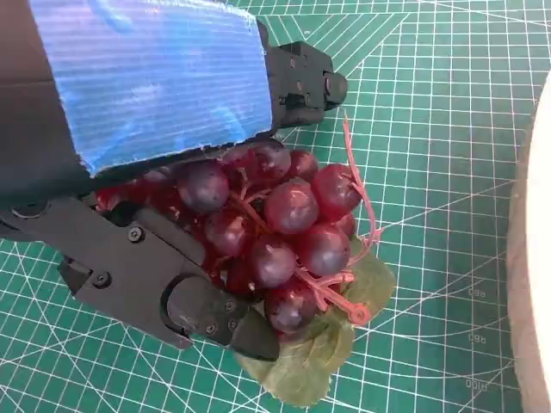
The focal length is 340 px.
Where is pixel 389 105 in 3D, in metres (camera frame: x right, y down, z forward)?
(0.063, -0.057, 0.185)

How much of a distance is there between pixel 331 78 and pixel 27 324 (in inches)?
7.31

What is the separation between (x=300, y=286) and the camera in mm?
109

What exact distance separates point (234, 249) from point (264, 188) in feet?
0.07

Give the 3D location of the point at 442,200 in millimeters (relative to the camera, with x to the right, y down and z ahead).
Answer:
(78, -4, 156)

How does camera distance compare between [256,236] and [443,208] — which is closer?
[256,236]

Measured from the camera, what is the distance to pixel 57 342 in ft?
0.51

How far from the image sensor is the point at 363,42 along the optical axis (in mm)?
210

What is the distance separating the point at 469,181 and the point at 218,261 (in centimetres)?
12.4

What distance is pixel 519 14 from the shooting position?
0.20 metres

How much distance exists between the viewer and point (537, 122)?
0.337 feet

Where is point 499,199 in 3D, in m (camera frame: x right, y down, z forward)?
(0.102, -0.004, 0.152)

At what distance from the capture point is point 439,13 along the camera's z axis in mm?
211

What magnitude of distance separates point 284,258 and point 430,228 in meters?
0.08

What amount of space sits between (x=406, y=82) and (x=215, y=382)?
182mm

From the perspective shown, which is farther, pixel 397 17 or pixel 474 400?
pixel 397 17

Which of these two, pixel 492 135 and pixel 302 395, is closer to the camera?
pixel 302 395

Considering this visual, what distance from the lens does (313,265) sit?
0.344ft

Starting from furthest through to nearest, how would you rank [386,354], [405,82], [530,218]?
[405,82] → [386,354] → [530,218]

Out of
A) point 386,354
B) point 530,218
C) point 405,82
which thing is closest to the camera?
point 530,218

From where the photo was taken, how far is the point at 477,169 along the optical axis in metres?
0.16

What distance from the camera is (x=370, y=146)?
0.17 meters
